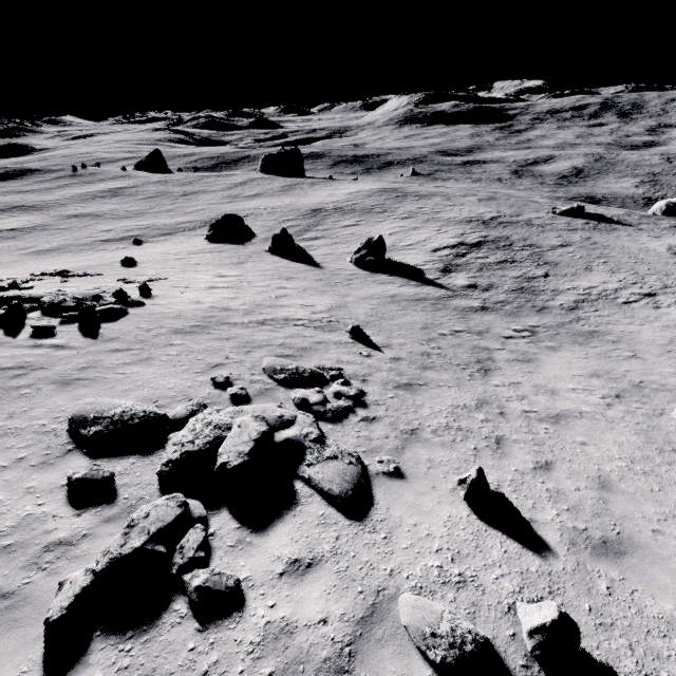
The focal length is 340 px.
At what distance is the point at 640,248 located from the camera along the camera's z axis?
92.3ft

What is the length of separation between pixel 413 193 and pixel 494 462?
5284 centimetres

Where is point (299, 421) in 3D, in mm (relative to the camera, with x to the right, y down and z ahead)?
(-903, 1966, 7914)

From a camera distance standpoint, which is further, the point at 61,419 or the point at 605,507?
the point at 61,419

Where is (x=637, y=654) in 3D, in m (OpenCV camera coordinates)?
(3.95, 4.17, 4.45)

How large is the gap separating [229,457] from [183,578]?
2041mm

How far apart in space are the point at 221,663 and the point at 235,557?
1257mm

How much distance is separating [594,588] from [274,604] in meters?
4.85

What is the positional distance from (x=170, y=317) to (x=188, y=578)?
1155 centimetres

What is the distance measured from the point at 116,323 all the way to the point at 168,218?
4453cm

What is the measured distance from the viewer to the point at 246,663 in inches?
151

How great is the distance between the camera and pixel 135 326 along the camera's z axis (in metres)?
12.8

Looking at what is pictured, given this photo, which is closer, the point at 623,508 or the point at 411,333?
the point at 623,508

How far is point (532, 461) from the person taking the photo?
7.91 m

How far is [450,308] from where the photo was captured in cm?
1836

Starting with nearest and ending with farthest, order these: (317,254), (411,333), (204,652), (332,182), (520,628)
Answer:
(204,652), (520,628), (411,333), (317,254), (332,182)

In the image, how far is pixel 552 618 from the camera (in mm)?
4066

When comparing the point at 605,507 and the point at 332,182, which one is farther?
the point at 332,182

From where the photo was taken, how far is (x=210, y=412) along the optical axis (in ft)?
25.5

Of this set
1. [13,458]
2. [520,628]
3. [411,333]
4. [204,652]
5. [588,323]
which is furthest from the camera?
[588,323]

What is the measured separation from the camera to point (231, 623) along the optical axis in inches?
165

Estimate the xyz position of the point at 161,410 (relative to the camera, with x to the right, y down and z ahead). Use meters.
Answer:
(-4.24, 1.74, 8.11)

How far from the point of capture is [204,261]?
1088 inches
